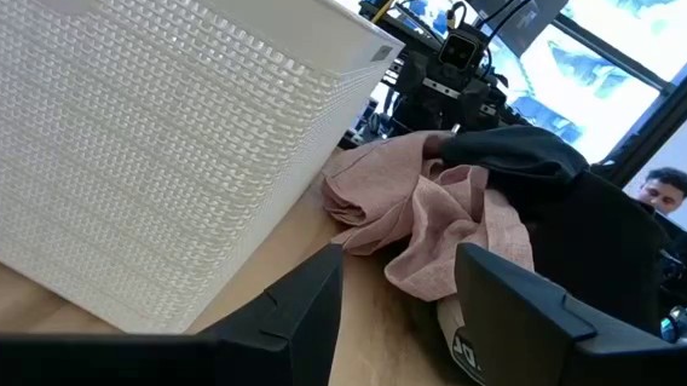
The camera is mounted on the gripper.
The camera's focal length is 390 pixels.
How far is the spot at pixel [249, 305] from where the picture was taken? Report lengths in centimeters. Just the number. 7.0
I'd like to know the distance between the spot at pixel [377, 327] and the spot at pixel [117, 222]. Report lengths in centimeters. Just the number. 23.5
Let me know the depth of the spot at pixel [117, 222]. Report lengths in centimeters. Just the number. 20.6
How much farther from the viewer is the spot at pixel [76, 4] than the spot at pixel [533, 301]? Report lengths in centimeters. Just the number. 10.2
